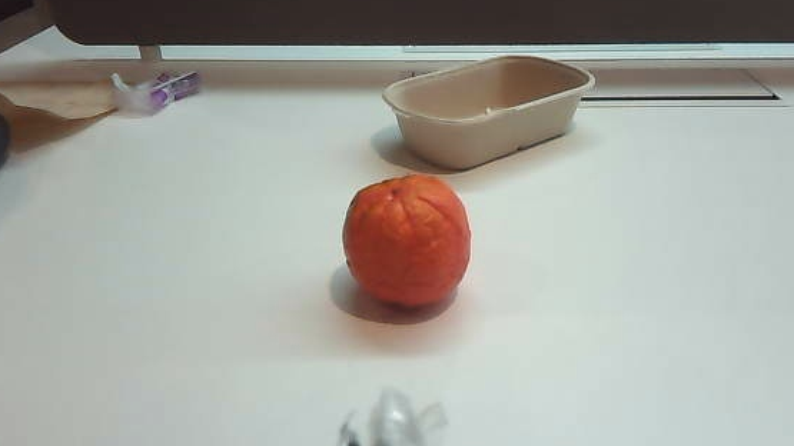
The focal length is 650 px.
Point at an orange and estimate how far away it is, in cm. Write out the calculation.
Position in the image: (405, 228)
Edges: (407, 176), (407, 305)
Span in pixels = 305 − 176 = 129 px
Real span ≈ 6.9 cm
Depth = focal length × real span ÷ span in pixels = 650 × 6.9 ÷ 129 = 34.8 cm
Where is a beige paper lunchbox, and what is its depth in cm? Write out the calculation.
Position in the image: (532, 107)
Edges: (400, 132), (592, 86)
Span in pixels = √((592 − 400)² + (132 − 86)²) = 197 px
Real span ≈ 16.9 cm
Depth = focal length × real span ÷ span in pixels = 650 × 16.9 ÷ 197 = 55.8 cm
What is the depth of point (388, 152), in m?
0.558
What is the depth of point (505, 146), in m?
0.538
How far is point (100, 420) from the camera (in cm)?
30.0
